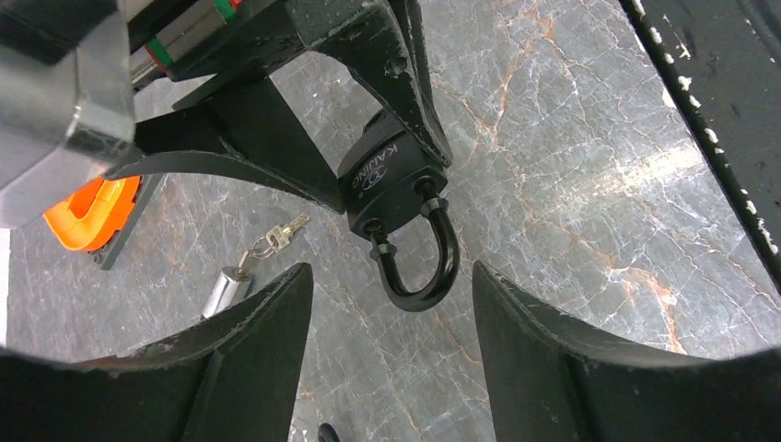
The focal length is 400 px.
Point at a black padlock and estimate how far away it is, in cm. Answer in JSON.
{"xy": [391, 177], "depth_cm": 18.4}
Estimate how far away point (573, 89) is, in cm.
24.1
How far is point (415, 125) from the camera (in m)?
0.164
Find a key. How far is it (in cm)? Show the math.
Pixel: (280, 234)
Opposite edges: (268, 244), (309, 215)
Apparent size = sqrt((309 - 268)^2 + (244 - 215)^2) = 50 px
Real size ≈ 4.1 cm
Distance = focal length * real size / apparent size = 400 * 4.1 / 50 = 32.8 cm
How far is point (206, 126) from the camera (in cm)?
14.5
